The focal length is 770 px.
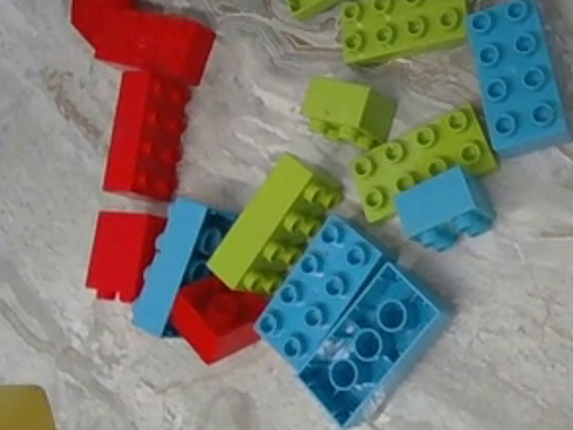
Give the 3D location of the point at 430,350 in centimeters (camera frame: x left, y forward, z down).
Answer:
(-6.2, 33.2, 5.8)

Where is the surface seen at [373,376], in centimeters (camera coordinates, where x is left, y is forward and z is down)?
(-3.8, 33.4, 6.8)

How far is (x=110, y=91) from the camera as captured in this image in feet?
1.483

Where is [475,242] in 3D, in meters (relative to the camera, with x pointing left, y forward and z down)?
(-0.082, 0.328, 0.012)

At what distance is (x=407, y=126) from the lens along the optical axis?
0.354 meters

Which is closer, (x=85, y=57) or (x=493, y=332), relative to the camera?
(x=493, y=332)

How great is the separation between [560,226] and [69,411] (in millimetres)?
271

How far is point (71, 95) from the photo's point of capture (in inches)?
18.41

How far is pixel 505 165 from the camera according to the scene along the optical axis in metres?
0.327

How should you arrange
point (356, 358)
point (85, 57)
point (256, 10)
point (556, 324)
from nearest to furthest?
point (556, 324) < point (356, 358) < point (256, 10) < point (85, 57)

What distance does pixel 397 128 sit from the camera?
35.7 centimetres

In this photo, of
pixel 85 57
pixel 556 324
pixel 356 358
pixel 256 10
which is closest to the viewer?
pixel 556 324

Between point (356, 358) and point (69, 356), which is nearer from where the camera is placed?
point (356, 358)

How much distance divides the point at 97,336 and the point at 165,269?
80 millimetres

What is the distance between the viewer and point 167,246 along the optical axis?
37.2 centimetres

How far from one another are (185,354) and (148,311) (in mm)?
37

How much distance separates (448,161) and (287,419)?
13.8cm

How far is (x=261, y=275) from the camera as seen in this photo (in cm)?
35.3

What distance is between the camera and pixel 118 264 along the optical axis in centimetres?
38.6

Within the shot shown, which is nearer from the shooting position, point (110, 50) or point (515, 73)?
point (515, 73)

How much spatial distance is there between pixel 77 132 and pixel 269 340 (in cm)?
19.0

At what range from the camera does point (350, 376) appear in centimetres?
33.5
